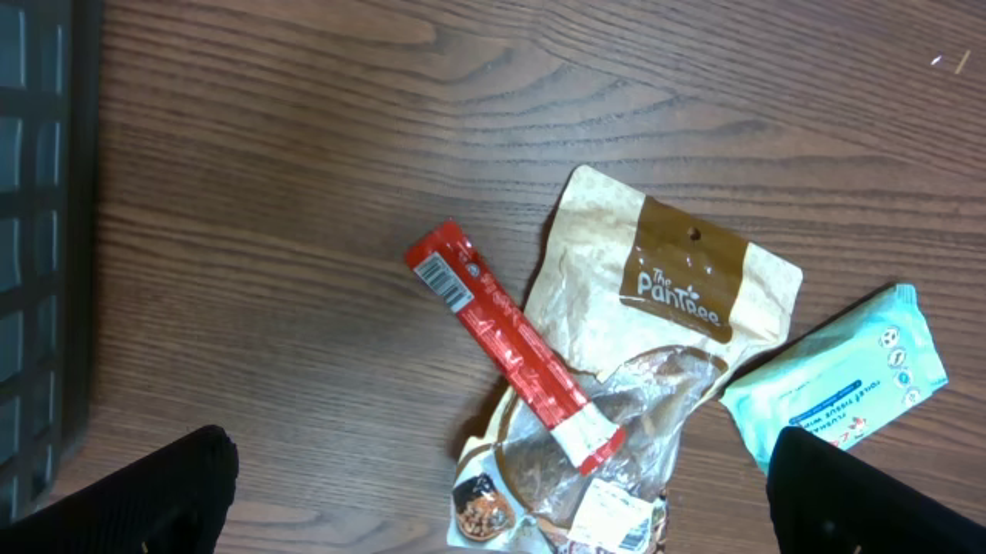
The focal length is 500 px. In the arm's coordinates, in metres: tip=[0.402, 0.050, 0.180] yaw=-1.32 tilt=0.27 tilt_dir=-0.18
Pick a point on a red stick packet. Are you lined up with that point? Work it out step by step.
Red stick packet: pixel (442, 259)
Spot straight below the gripper: (455, 273)
Gap right in the image: about -0.007 m
Gap up in the image: about 0.008 m
Image right, in the arm's axes = (cos(yaw), sin(yaw)) = (cos(-1.32), sin(-1.32)) = (0.248, -0.969)
Image up, in the arm's axes = (-sin(yaw), cos(yaw)) = (0.969, 0.248)
Move = gap right * image right + gap up * image up = -0.007 * (0.248, -0.969) + 0.008 * (0.969, 0.248) = (0.006, 0.009) m
Target = tip + move = (0.402, 0.050) + (0.006, 0.009) = (0.408, 0.059) m
Length of the move = sqrt(0.006^2 + 0.009^2) = 0.011 m
Lined up (within 0.02 m)? 0.011 < 0.02, so yes
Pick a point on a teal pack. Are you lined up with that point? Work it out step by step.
Teal pack: pixel (860, 370)
Spot straight below the gripper: (455, 273)
Gap right in the image: about 0.239 m
Gap up in the image: about -0.060 m
Image right, in the arm's axes = (cos(yaw), sin(yaw)) = (cos(-1.32), sin(-1.32)) = (0.248, -0.969)
Image up, in the arm's axes = (-sin(yaw), cos(yaw)) = (0.969, 0.248)
Move = gap right * image right + gap up * image up = 0.239 * (0.248, -0.969) + (-0.060) * (0.969, 0.248) = (0.001, -0.246) m
Target = tip + move = (0.402, 0.050) + (0.001, -0.246) = (0.403, -0.196) m
Length of the move = sqrt(0.001^2 + (-0.246)^2) = 0.246 m
Lined up (within 0.02 m)? 0.246 >= 0.02, so no
